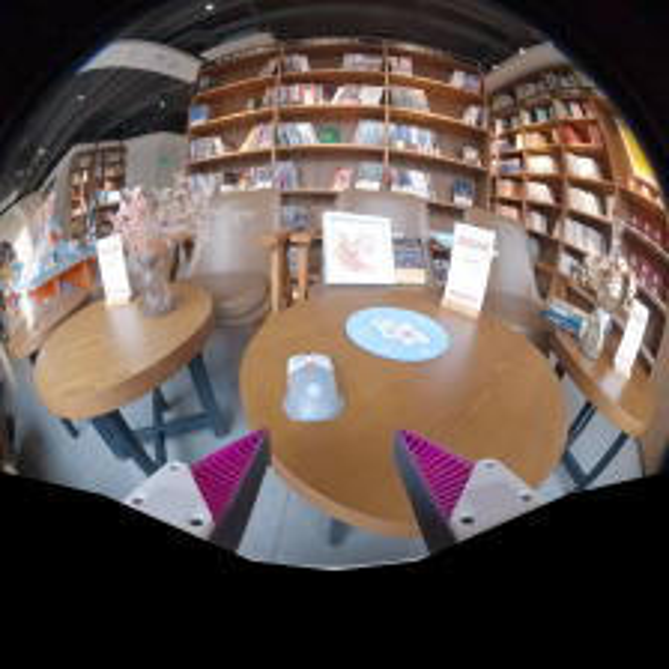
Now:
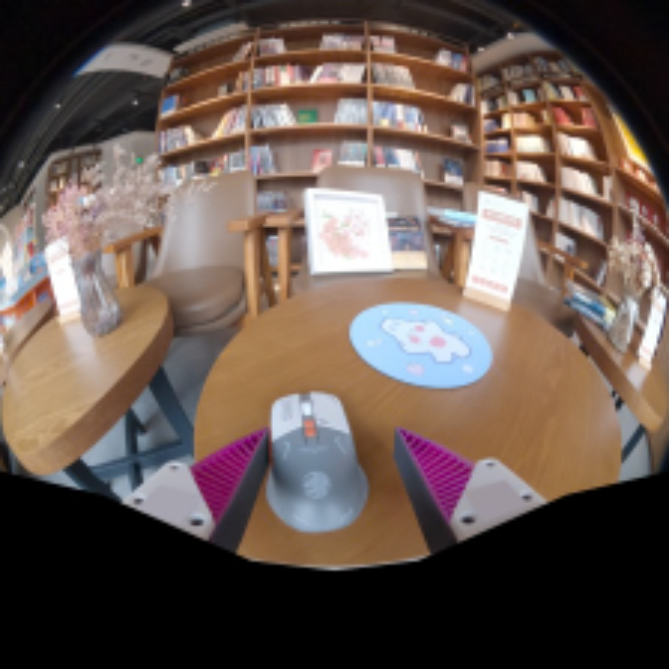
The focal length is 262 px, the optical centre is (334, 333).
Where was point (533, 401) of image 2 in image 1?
[473, 377]
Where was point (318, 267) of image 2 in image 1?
[331, 278]
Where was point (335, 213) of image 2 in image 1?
[348, 233]
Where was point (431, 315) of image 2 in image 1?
[409, 316]
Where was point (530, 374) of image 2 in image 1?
[477, 361]
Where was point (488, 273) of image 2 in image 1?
[461, 287]
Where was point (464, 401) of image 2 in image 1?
[415, 370]
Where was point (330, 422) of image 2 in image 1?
[323, 364]
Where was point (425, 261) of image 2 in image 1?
[424, 277]
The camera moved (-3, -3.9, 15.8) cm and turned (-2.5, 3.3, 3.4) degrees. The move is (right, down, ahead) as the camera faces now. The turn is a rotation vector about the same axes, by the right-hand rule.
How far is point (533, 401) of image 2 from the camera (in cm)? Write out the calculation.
Match in image 1: (473, 377)
Lens distortion: too large to triangulate
Depth ≈ 23.3 cm
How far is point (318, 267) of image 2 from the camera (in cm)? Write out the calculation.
Match in image 1: (331, 278)
Lens distortion: small
With the camera's turn undone = (331, 278) rotated by (2.5, -3.3, -3.4) degrees = (312, 267)
Parallax in x = 312 - 318 = -6 px, too small to triangulate
Depth ≈ 79.0 cm
